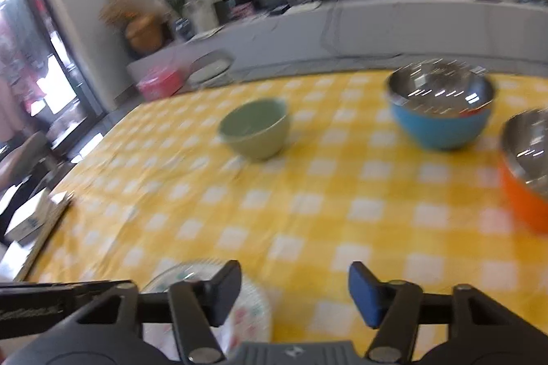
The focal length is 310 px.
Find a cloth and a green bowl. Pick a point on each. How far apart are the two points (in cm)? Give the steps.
Cloth: pixel (161, 194), depth: about 41.0 cm
Green bowl: pixel (265, 137), depth: about 35.1 cm
Gap in the image plane: about 17.1 cm
Depth gap = 41.0 - 35.1 = 5.9 cm
Total distance = sqrt(gap in the image plane^2 + depth gap^2) = sqrt(17.1^2 + 5.9^2) = 18.1 cm
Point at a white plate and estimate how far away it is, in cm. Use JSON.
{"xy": [249, 318], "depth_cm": 22.5}
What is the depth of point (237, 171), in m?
0.395
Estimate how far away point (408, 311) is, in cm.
7.5
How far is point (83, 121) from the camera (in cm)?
221.7
